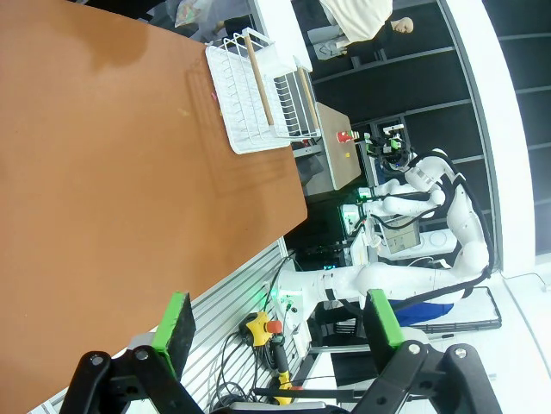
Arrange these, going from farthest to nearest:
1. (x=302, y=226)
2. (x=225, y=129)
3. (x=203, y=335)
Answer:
(x=302, y=226)
(x=225, y=129)
(x=203, y=335)

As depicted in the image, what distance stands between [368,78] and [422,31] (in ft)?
3.73

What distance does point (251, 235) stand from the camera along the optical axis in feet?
2.65

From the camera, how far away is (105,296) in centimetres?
39.9

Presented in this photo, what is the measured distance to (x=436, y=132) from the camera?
4.08m

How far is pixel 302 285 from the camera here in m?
1.04

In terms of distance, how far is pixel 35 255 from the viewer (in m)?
0.31

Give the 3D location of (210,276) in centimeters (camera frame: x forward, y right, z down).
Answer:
(62.8, -13.3, 13.3)

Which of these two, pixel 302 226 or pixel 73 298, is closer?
pixel 73 298

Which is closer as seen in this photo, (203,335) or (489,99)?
(203,335)

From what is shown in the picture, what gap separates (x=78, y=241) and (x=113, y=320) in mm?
126

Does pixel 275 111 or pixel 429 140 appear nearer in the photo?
pixel 275 111

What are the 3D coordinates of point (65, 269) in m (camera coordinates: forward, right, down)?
(0.348, -0.280, 0.077)

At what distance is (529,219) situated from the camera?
11.498ft

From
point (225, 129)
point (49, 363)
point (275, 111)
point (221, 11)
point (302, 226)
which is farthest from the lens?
point (221, 11)

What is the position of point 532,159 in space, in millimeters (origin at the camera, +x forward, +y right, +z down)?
(3365, 3721, -746)

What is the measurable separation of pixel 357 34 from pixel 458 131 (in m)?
2.86

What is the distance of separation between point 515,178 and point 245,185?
442.7cm

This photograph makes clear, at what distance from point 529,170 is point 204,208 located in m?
4.75

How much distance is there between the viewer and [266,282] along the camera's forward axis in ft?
3.34

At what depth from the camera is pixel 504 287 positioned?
352.1cm

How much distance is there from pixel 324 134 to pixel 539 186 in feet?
12.63

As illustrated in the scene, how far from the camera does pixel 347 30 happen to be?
2007mm
